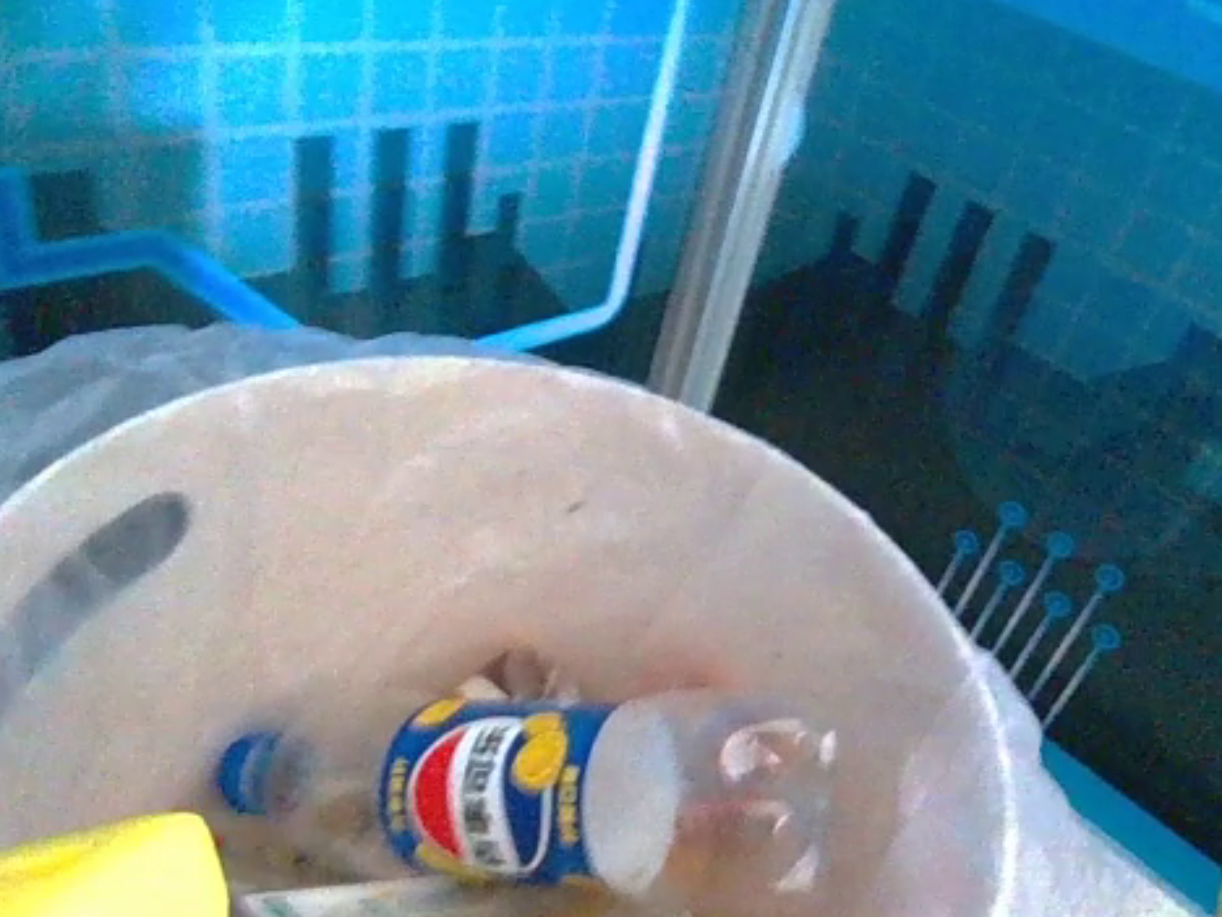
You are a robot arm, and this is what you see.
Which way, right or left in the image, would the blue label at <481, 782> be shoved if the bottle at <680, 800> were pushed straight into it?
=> Left.
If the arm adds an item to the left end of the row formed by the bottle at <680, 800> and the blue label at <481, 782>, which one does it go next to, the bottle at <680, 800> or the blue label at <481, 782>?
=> The blue label.
